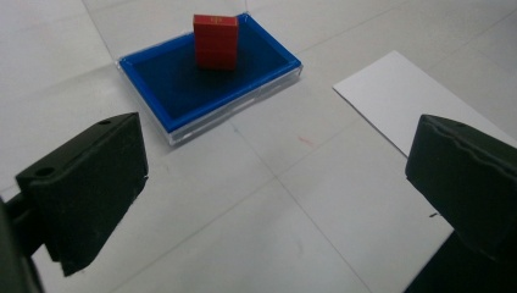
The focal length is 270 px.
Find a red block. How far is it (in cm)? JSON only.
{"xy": [216, 28], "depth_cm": 19.4}
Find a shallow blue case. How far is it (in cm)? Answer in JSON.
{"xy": [193, 95], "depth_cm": 20.6}
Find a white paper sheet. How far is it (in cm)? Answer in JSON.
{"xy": [394, 94], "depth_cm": 25.4}
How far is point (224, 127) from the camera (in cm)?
21.3
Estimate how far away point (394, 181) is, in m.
0.206
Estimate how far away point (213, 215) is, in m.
0.176
